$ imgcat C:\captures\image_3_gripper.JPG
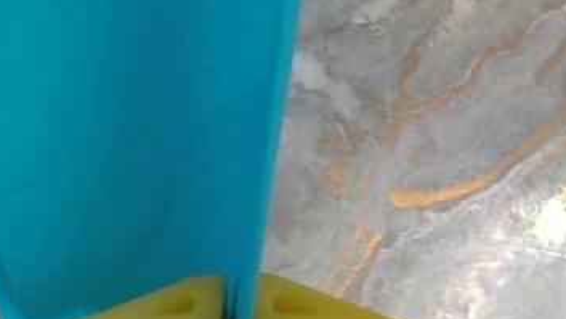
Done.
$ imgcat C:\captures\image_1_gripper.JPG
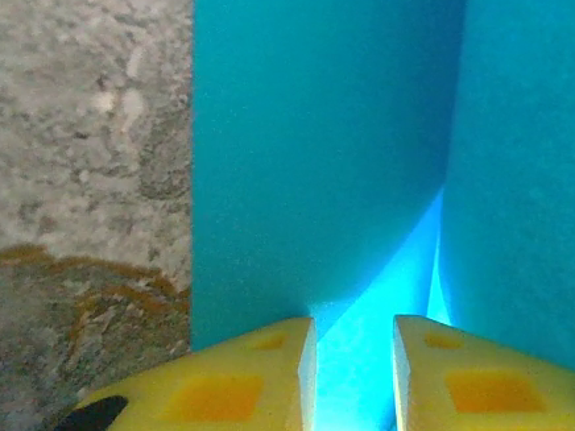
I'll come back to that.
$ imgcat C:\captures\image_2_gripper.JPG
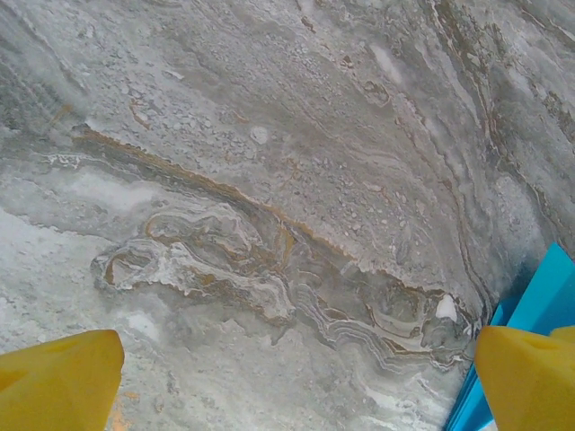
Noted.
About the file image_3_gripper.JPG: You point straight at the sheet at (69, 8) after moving 0.03 metres to the left and 0.04 metres up.
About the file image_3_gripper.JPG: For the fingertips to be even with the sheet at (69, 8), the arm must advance 0.03 metres.
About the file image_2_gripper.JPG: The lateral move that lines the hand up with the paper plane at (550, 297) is 0.20 metres to the right.
